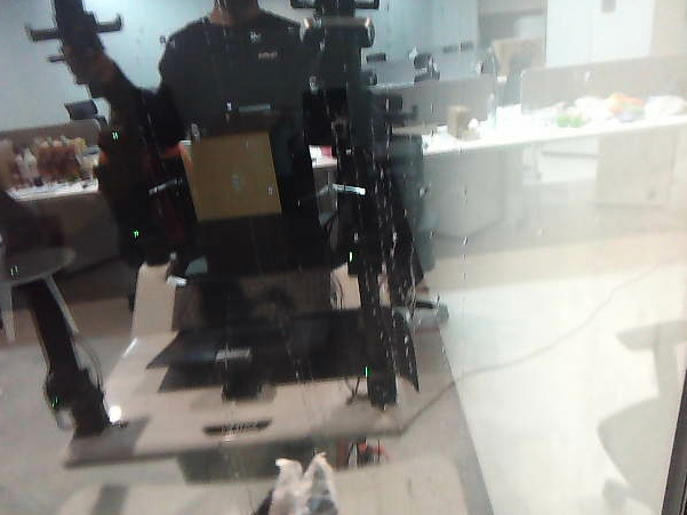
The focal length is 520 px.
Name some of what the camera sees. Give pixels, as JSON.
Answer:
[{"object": "glass", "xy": [532, 334]}]

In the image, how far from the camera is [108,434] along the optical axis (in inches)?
43.66

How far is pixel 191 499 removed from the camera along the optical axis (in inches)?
37.52

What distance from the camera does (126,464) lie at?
1.044 metres

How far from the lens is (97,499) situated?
979 millimetres
